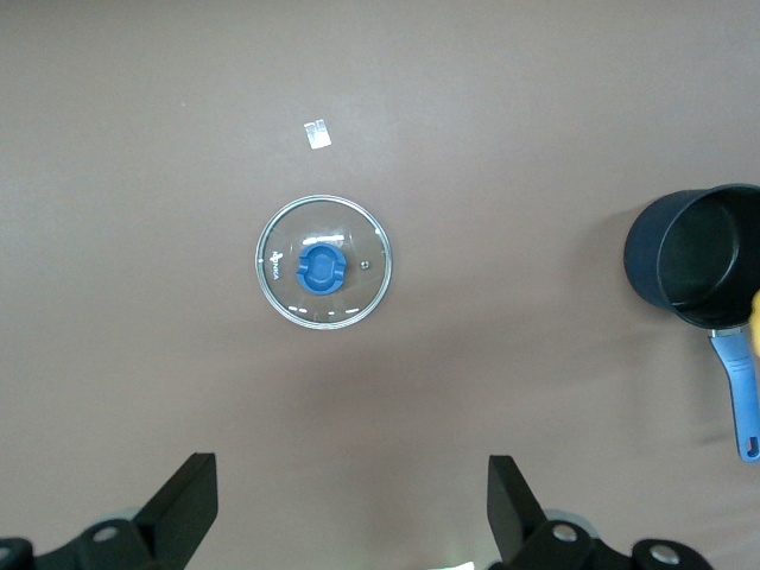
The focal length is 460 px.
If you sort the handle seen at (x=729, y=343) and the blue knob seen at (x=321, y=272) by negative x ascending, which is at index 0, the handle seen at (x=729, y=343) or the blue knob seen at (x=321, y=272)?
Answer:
The handle.
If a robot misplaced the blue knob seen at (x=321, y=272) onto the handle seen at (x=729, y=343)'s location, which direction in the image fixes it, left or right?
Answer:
Left.
